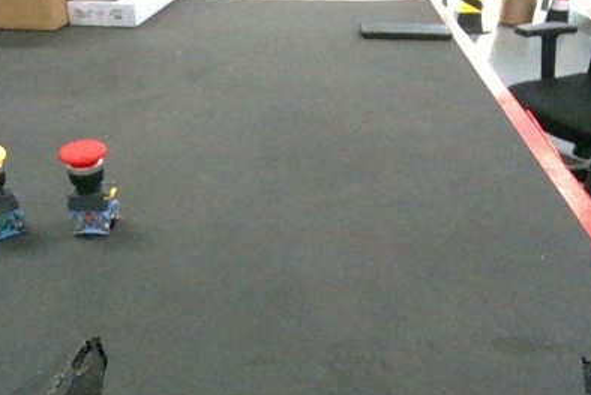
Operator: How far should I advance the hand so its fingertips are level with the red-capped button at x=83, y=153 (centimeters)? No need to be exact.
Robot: 38 centimeters
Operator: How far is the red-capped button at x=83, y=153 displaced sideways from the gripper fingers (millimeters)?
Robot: left by 184 millimeters
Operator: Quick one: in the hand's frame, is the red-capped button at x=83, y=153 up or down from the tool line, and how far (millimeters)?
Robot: down by 133 millimeters
